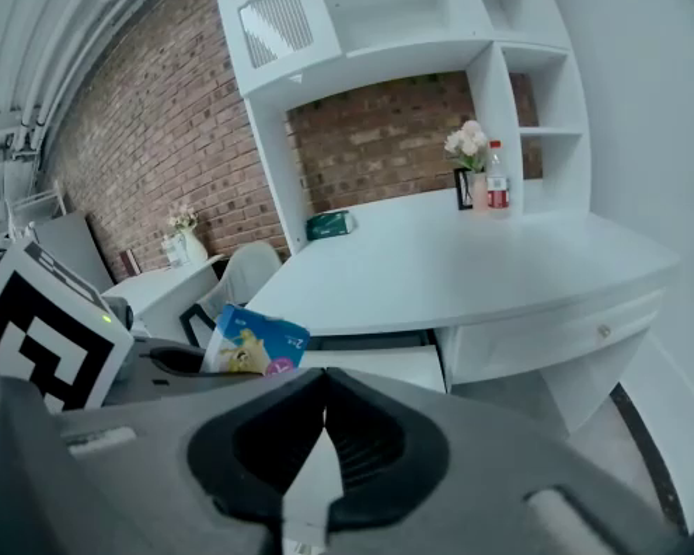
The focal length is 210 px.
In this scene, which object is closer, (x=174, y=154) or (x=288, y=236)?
(x=288, y=236)

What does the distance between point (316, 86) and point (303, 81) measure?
6.9 cm

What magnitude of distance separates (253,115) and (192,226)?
691 mm

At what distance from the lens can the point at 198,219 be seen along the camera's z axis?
968 mm

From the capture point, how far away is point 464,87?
578mm

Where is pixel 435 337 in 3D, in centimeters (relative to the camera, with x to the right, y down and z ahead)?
(19.4, 13.1, 44.4)

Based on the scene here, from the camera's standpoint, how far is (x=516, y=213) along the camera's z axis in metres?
0.525

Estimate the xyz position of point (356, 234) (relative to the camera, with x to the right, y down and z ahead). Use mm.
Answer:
(35, -147, 714)

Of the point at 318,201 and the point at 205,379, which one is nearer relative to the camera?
the point at 205,379

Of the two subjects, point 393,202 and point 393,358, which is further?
point 393,202

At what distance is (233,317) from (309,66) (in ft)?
2.024

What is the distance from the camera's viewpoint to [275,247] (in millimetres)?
1004

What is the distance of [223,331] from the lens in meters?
0.140

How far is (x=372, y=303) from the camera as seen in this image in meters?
0.349

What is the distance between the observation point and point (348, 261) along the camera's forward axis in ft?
1.735

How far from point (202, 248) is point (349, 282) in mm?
950

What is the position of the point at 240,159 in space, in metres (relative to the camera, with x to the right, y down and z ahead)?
(-0.485, -0.545, 0.803)

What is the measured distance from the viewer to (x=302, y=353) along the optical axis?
0.196 m

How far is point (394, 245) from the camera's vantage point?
553 millimetres

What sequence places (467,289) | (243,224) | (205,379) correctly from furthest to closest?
(243,224)
(467,289)
(205,379)

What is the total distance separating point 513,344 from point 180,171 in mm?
1449

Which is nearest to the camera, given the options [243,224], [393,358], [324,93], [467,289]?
[467,289]

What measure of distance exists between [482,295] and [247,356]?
0.324m
